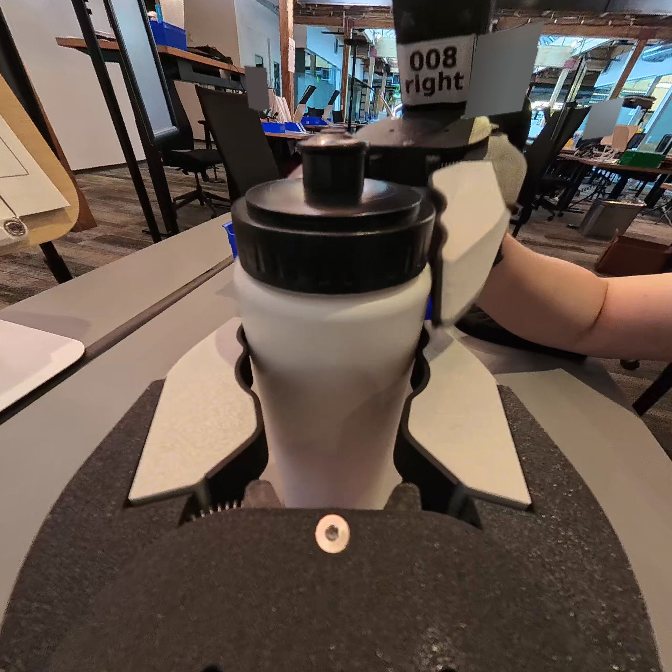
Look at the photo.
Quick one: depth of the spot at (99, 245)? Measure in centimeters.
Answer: roughly 220cm
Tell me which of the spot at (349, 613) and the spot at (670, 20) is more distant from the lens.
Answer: the spot at (670, 20)
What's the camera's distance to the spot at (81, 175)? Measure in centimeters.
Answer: roughly 396cm
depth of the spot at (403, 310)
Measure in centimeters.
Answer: roughly 8cm
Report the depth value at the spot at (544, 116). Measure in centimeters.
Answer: roughly 491cm
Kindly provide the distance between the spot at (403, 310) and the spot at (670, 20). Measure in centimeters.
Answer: roughly 837cm
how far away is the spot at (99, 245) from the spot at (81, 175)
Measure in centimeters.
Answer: roughly 291cm
